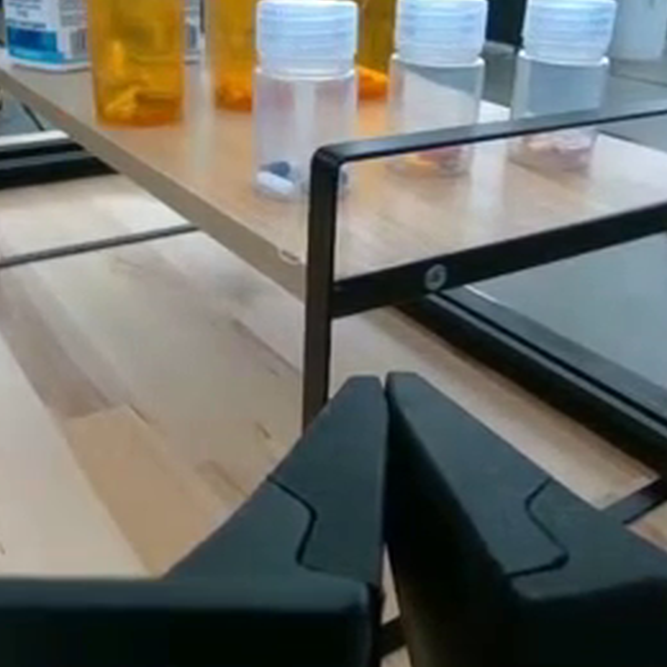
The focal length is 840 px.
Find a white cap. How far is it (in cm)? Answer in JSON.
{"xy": [437, 19], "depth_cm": 29.2}
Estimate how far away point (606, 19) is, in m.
0.30
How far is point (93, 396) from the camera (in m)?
0.43
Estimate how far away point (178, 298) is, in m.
0.53
